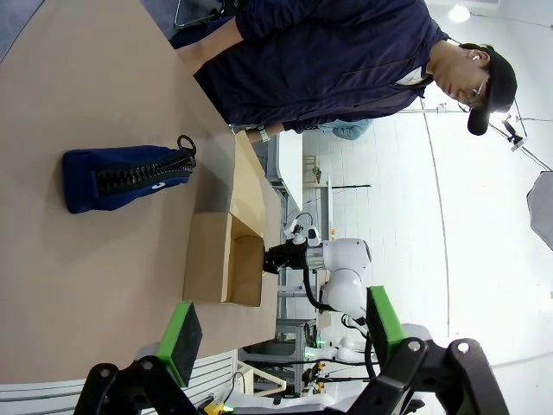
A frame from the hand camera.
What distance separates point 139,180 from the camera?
roughly 338 mm
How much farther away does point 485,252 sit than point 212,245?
roughly 3112 mm
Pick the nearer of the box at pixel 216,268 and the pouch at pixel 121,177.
the pouch
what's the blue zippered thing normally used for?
It's normally used to hold and carry small items such as pens.
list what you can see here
A blue zippered pouch, an open cardboard box, a table, a person in a cap, a white robot arm and black gripper fingers with green edges.
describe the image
A sideways view of a workspace where a person in a dark jacket and cap stands at a brown table holding a blue pouch and an open cardboard box, with a white robot arm behind and gripper fingers in the foreground.
